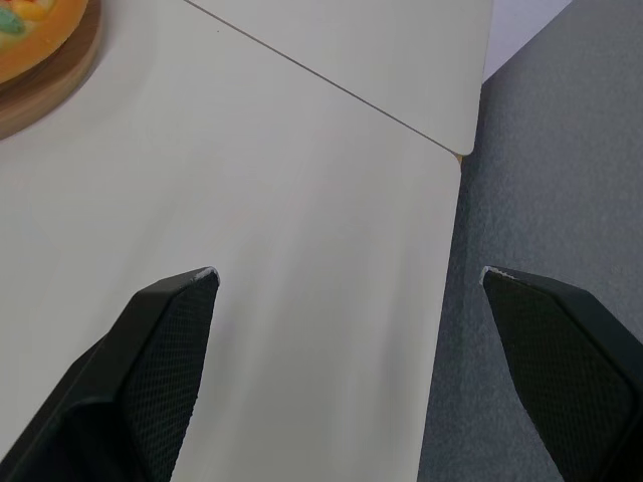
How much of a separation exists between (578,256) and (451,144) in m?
0.123

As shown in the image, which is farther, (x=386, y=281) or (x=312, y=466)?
(x=386, y=281)

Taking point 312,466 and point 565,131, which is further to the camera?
point 565,131

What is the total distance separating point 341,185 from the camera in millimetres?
225

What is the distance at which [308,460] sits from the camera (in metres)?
0.166

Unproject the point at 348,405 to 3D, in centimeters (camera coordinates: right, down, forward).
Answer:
(1.2, 7.5, 18.2)

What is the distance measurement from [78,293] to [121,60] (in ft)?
0.394

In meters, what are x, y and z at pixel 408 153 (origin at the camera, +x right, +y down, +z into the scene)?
(0.056, -0.059, 0.256)

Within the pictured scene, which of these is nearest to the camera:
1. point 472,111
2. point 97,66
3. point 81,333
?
point 81,333

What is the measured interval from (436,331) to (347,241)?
7.0 centimetres

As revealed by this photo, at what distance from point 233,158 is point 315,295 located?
83 millimetres

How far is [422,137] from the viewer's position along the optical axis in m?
0.267

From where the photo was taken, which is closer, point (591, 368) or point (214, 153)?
point (591, 368)

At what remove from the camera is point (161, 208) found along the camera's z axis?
0.178 meters

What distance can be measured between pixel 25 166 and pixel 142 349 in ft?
0.478

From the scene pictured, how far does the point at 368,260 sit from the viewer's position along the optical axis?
0.702ft

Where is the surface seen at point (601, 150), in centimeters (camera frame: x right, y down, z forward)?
(14.5, -4.9, 20.0)

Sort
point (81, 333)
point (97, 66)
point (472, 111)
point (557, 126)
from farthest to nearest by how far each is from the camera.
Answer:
point (472, 111)
point (557, 126)
point (97, 66)
point (81, 333)

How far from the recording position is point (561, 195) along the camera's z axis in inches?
8.32

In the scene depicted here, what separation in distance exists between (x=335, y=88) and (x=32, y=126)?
165 millimetres

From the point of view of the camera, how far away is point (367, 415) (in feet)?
0.602

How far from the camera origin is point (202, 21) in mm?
226

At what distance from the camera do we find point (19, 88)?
166 mm
